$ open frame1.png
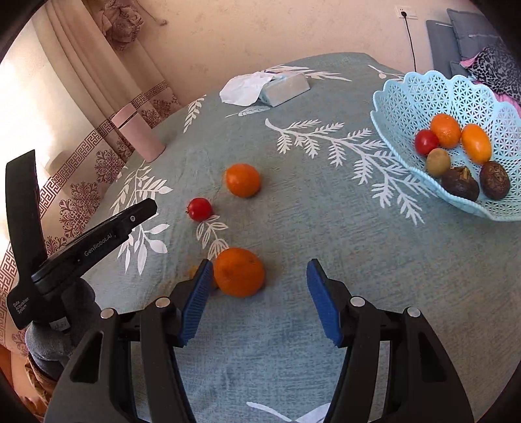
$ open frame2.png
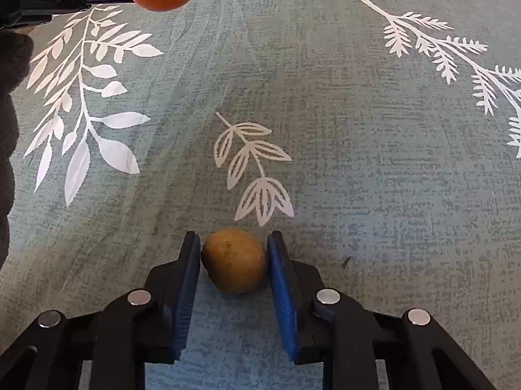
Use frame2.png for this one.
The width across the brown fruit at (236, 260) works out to 0.025 metres.
